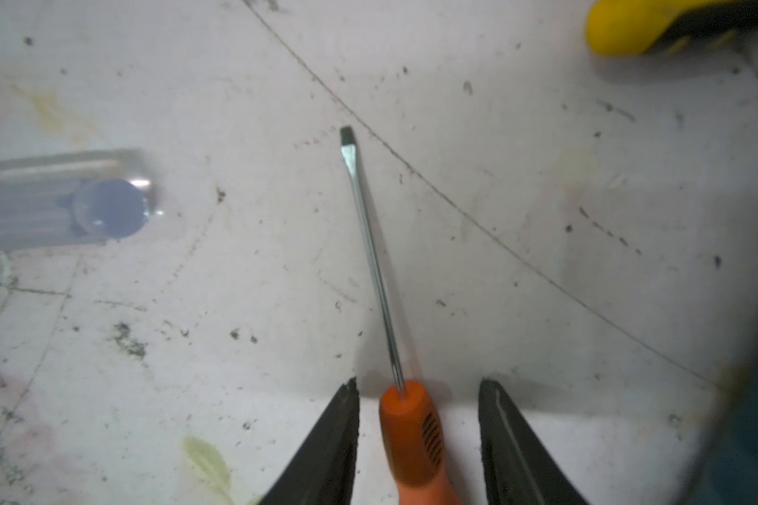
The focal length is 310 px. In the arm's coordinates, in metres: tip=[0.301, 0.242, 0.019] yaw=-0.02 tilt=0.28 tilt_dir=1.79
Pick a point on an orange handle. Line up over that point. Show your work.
Orange handle: pixel (409, 416)
Where the gripper would land: (417, 402)
Offset right in the image ≈ -0.002 m
Offset up in the image ≈ -0.001 m
Image right, in the arm's axes = (cos(yaw), sin(yaw)) = (cos(-0.02), sin(-0.02)) = (1.000, -0.020)
Image up, in the arm's axes = (-sin(yaw), cos(yaw)) = (0.020, 1.000)
Move = offset right · image right + offset up · image up = -0.002 · (1.000, -0.020) + (-0.001) · (0.020, 1.000) = (-0.002, -0.001) m
Goal = tip + move = (0.301, 0.242) + (-0.002, -0.001) = (0.299, 0.241) m
Length of the move = √((-0.002)² + (-0.001)²) = 0.002 m
Lined up already (within 0.02 m)? 0.002 < 0.02, so yes
